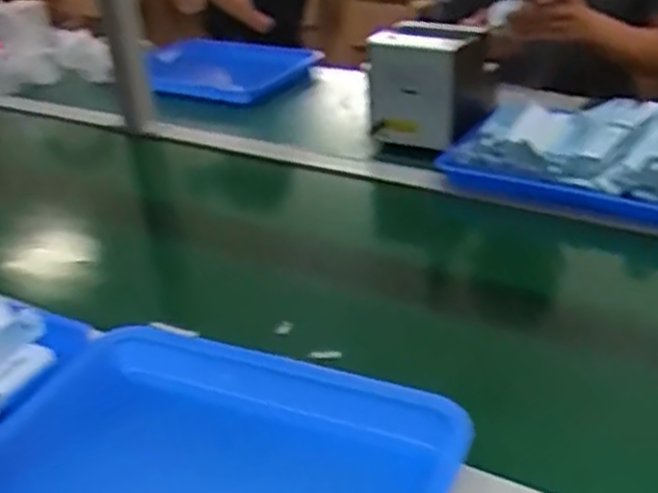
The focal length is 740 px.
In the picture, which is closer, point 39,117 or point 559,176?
point 559,176

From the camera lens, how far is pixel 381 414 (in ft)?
1.826

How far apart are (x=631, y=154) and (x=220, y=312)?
0.672 meters

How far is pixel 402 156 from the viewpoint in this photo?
42.20 inches

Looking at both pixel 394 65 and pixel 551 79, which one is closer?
pixel 394 65

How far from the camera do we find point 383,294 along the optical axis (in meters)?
1.191

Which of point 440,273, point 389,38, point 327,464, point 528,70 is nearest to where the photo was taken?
point 327,464

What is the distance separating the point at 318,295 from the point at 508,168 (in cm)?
39.4

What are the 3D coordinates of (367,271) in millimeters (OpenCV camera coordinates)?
(58, 37, 1126)

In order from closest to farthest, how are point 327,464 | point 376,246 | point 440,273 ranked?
point 327,464
point 376,246
point 440,273

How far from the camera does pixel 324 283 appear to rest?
1.146m

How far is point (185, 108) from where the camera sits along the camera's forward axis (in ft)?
4.491

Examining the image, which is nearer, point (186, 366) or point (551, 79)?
point (186, 366)

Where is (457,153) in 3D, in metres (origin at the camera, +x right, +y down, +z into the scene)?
(0.159, -0.115, 0.920)

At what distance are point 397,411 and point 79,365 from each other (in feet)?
0.892

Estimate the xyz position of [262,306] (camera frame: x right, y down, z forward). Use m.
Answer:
(-0.106, 0.096, 1.195)

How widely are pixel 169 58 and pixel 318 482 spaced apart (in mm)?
972

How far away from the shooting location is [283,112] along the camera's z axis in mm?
1493

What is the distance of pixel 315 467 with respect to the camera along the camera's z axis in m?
0.582

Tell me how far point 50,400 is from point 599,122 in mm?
679

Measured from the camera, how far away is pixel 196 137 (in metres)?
1.182

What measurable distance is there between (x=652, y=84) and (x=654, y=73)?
0.026 m

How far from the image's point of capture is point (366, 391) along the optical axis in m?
0.558
